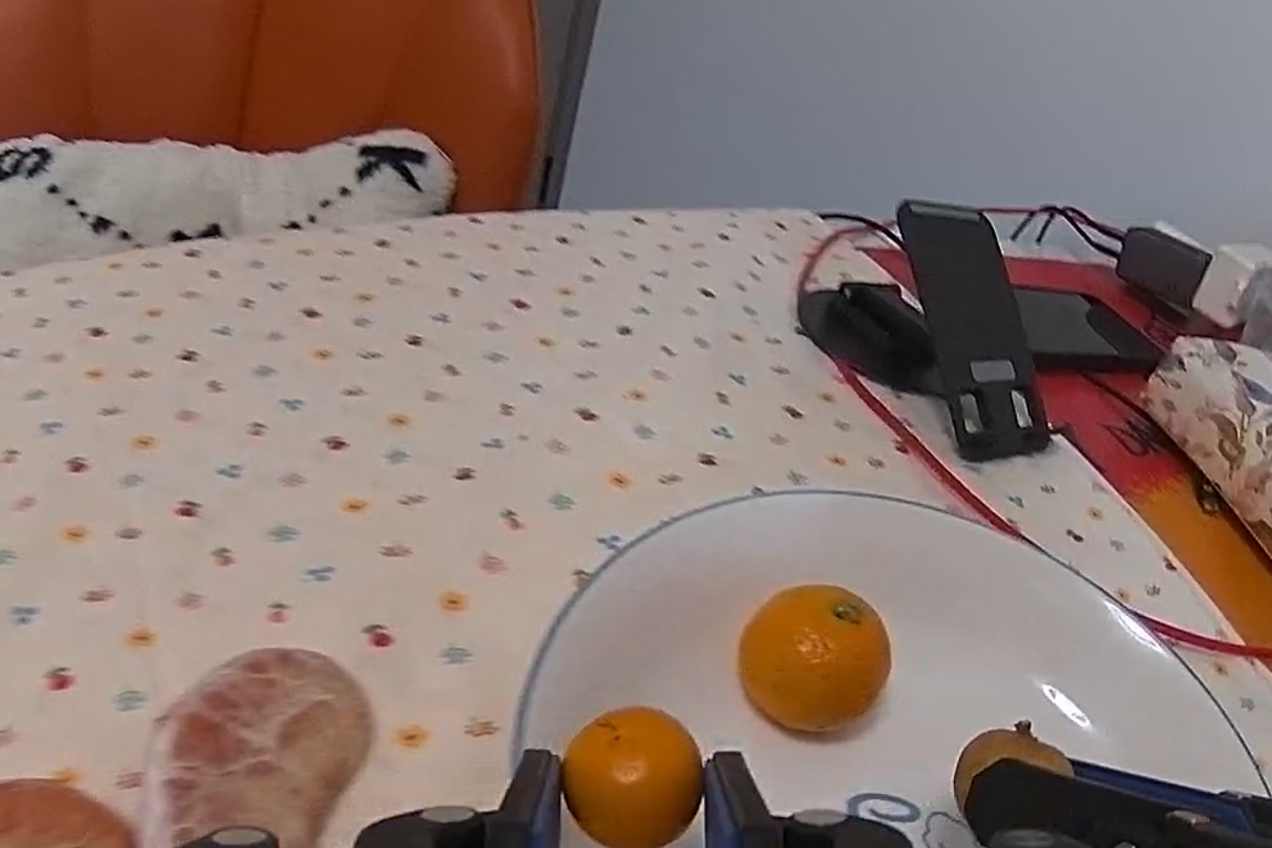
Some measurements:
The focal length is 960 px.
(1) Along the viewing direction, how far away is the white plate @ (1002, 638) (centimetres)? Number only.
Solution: 27.2
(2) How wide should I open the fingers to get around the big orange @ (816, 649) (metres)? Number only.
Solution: 0.039
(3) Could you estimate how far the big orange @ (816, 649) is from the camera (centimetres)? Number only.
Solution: 23.2
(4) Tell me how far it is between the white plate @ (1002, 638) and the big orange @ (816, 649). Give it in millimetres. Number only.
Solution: 77
